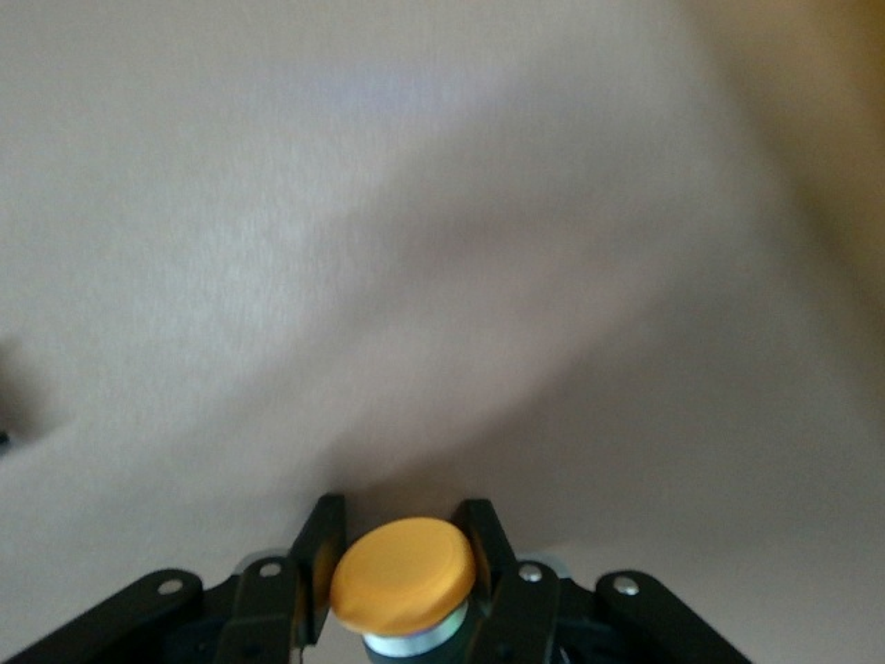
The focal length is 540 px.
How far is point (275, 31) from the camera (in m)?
0.133
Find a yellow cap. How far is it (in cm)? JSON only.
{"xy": [407, 574], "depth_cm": 12.2}
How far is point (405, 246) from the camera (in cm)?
14.1
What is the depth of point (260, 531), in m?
0.158
